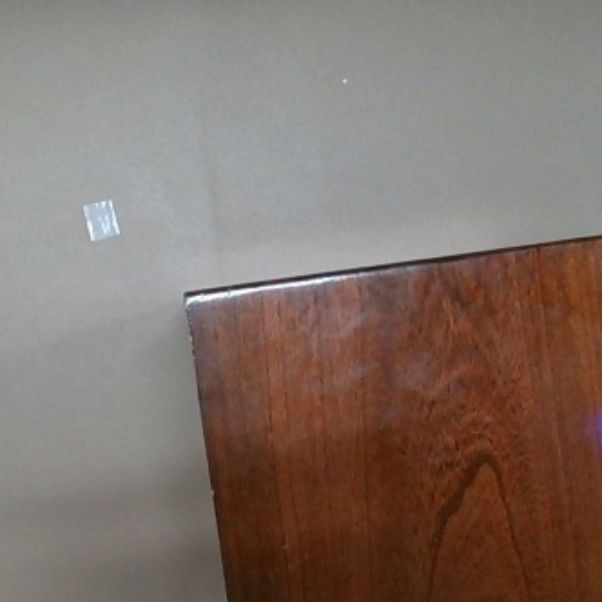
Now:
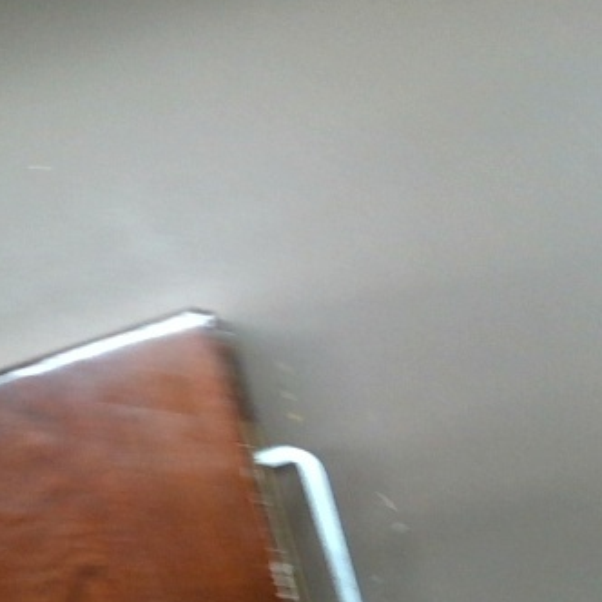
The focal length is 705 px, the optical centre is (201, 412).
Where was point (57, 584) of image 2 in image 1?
[452, 467]
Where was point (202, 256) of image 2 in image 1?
[484, 194]
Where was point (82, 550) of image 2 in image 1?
[483, 438]
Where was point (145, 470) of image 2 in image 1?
[557, 372]
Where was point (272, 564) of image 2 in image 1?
out of view
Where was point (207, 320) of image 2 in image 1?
out of view
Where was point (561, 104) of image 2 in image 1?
out of view
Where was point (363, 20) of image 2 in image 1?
out of view
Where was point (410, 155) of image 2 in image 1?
out of view
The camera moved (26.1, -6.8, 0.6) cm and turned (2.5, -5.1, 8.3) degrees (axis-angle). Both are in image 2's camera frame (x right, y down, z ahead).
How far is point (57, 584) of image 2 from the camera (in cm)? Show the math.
In image 1: (452, 467)
Lens distortion: small
Without the rotation = (452, 467) rotated by (-2.5, 5.1, -8.3) degrees = (534, 458)
Disparity in x = 534 - 57 = 477 px
Pixels from centre = 534 - 201 = 333 px
Depth = (focal length · move right - pixels from centre · move ahead) / disparity = (705 · 26.1 - 333 · 0.6) / 477 = (18400.5 - 199.8) / 477 = 18200.7 / 477 = 38.2 cm
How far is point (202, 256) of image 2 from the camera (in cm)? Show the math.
In image 1: (484, 194)
Lens distortion: small
Without the rotation = (484, 194) rotated by (-2.5, 5.1, -8.3) degrees = (521, 176)
Disparity in x = 521 - 202 = 319 px
Pixels from centre = 521 - 201 = 320 px
Depth = (focal length · move right - pixels from centre · move ahead) / disparity = (705 · 26.1 - 320 · 0.6) / 319 = (18400.5 - 192) / 319 = 18208.5 / 319 = 57.1 cm
